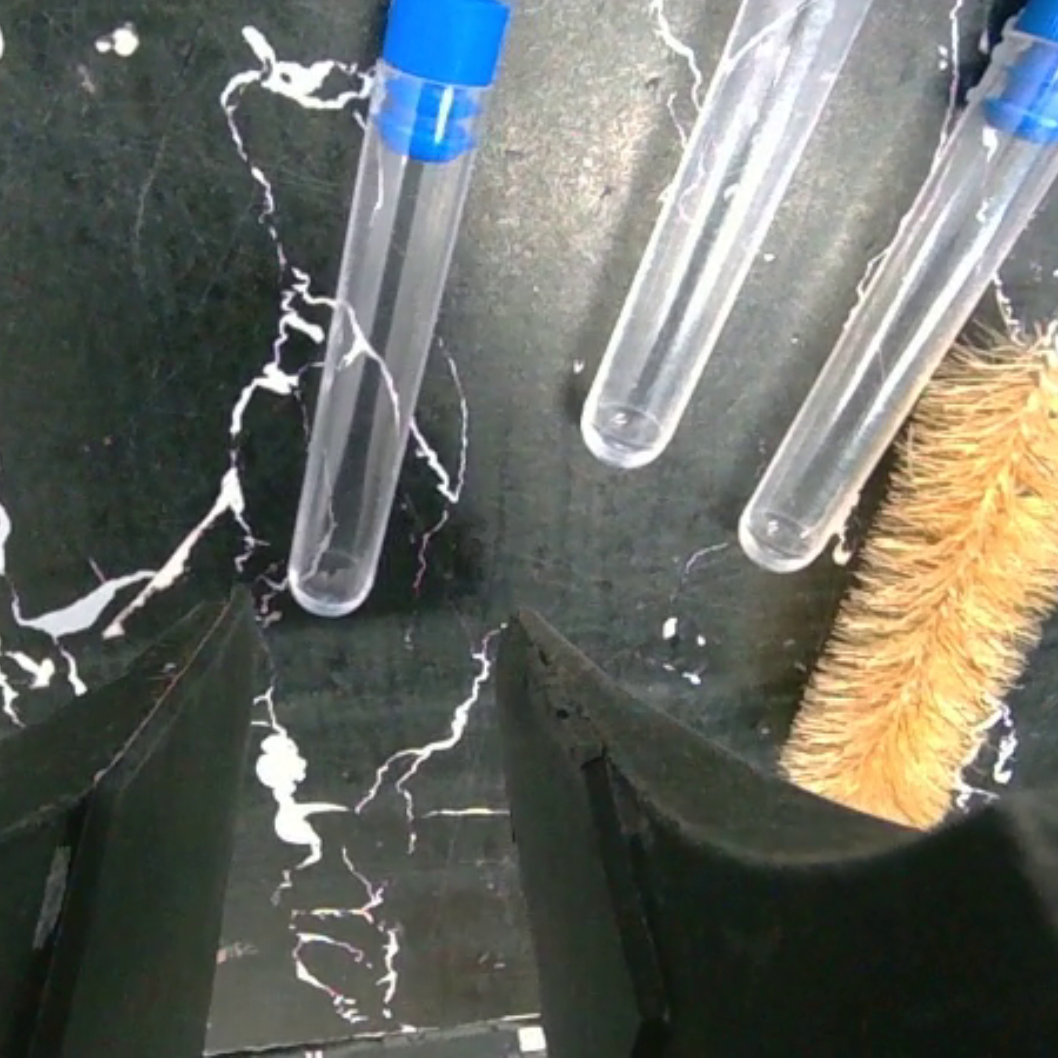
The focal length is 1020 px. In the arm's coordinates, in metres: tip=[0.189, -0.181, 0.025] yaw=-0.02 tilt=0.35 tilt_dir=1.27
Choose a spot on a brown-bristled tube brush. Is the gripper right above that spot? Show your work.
Brown-bristled tube brush: pixel (1028, 412)
Going straight down, the gripper lands at: (361, 586)
Error right in the picture ~ 0.085 m
Error up in the picture ~ 0.036 m
Picture right, in the arm's axes = (cos(yaw), sin(yaw)) = (cos(-0.02), sin(-0.02)) = (1.000, -0.020)
Picture up, in the arm's axes = (-sin(yaw), cos(yaw)) = (0.020, 1.000)
Move = error right * picture right + error up * picture up = 0.085 * (1.000, -0.020) + 0.036 * (0.020, 1.000) = (0.086, 0.034) m
Goal = tip + move = (0.189, -0.181) + (0.086, 0.034) = (0.275, -0.147) m
Length of the move = sqrt(0.086**2 + 0.034**2) = 0.092 m
Lined up (within 0.02 m)? 0.092 >= 0.02, so no
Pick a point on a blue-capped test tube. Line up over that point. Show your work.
Blue-capped test tube: pixel (447, 22)
Going straight down, the gripper lands at: (361, 586)
Error right in the picture ~ 0.008 m
Error up in the picture ~ 0.081 m
Picture right, in the arm's axes = (cos(yaw), sin(yaw)) = (cos(-0.02), sin(-0.02)) = (1.000, -0.020)
Picture up, in the arm's axes = (-sin(yaw), cos(yaw)) = (0.020, 1.000)
Move = error right * picture right + error up * picture up = 0.008 * (1.000, -0.020) + 0.081 * (0.020, 1.000) = (0.010, 0.081) m
Goal = tip + move = (0.189, -0.181) + (0.010, 0.081) = (0.199, -0.100) m
Length of the move = sqrt(0.010**2 + 0.081**2) = 0.082 m
Lined up before the move (within 0.02 m)? 0.082 >= 0.02, so no
